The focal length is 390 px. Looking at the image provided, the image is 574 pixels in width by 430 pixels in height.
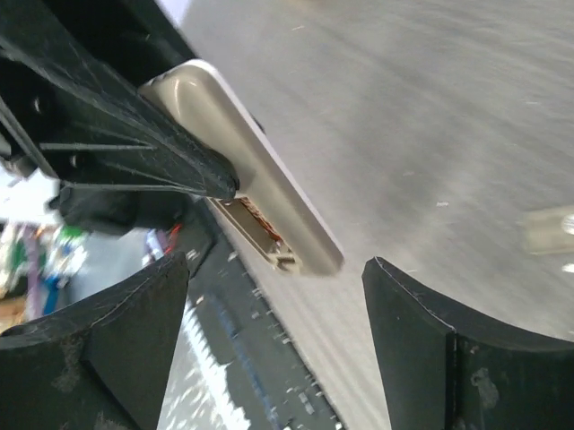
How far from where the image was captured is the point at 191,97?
0.146 metres

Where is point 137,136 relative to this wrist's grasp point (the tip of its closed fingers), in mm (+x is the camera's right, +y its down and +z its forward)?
(-55, -49, 5)

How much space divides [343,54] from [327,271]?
21.9cm

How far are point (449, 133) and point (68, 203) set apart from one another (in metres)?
0.359

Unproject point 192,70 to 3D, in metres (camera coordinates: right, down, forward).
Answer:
(-0.035, -0.054, 0.144)

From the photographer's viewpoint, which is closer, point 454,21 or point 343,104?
point 454,21

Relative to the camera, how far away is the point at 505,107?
0.781 ft

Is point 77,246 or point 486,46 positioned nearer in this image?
point 486,46

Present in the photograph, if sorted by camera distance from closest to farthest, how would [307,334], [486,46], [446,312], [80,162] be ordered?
[446,312] < [80,162] < [486,46] < [307,334]

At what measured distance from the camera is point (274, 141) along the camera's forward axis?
1.286 ft

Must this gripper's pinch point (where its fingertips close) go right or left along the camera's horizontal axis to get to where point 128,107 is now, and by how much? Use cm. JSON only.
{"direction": "left", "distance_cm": 5.2}

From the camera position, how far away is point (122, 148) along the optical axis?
0.516ft

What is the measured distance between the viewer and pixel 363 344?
0.291 metres

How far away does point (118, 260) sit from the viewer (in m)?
0.641

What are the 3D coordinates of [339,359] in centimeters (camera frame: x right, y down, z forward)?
(4.1, 11.4, 30.4)

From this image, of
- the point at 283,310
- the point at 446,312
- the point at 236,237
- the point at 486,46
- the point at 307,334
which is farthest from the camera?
the point at 236,237

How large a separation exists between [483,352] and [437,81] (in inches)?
9.90

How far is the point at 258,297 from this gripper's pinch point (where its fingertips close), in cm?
24.2

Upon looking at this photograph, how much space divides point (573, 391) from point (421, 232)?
228mm

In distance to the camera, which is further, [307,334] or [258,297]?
[258,297]

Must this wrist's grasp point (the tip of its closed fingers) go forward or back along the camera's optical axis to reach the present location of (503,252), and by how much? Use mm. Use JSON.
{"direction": "forward", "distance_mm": 80}

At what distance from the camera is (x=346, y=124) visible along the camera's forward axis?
1.073 ft

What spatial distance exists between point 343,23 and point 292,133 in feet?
0.349

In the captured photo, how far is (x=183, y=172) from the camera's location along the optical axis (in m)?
0.166

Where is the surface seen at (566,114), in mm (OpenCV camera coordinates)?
(155, -56, 215)

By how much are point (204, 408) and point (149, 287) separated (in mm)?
373

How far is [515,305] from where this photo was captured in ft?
0.726
